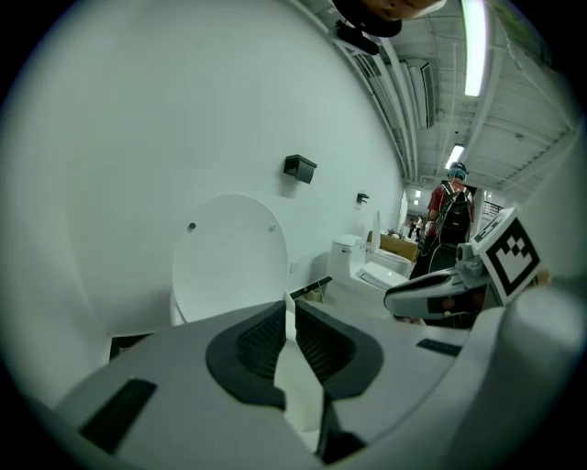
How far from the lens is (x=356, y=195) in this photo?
58.10 inches

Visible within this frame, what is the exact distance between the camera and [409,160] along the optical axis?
2.44 m

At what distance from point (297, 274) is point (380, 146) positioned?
87.31 inches

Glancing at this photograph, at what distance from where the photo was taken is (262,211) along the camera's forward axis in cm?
43.3

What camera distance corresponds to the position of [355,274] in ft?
3.15

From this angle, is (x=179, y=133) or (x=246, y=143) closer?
(x=179, y=133)

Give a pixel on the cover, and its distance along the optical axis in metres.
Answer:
(230,262), 0.375 metres

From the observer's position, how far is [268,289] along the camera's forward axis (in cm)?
46.1

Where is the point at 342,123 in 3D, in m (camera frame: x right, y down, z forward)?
(0.452, -0.974, 0.989)

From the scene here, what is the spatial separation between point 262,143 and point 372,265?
1.17 metres

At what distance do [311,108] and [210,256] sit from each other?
1.05m

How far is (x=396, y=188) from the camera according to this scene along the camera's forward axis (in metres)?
3.10

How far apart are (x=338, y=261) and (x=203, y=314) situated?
93.2 cm

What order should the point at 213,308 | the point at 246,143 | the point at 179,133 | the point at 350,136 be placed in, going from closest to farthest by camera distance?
the point at 213,308 < the point at 179,133 < the point at 246,143 < the point at 350,136

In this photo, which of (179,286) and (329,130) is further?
(329,130)

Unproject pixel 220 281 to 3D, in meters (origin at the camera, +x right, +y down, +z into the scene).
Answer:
(-0.199, 0.134, 0.353)

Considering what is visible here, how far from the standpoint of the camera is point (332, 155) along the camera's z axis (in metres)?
1.01

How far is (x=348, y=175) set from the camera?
1258 millimetres
